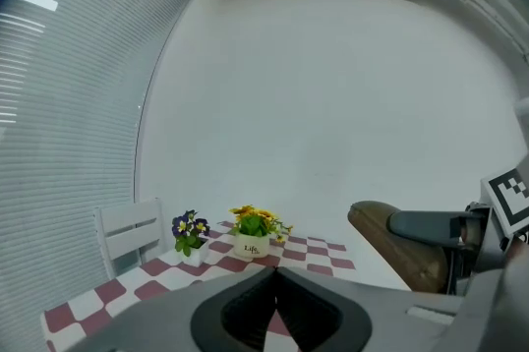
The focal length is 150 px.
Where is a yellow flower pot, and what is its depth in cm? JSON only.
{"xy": [252, 247], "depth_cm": 37.0}
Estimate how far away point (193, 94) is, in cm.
63.2
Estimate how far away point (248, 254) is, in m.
0.365
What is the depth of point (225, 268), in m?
0.303
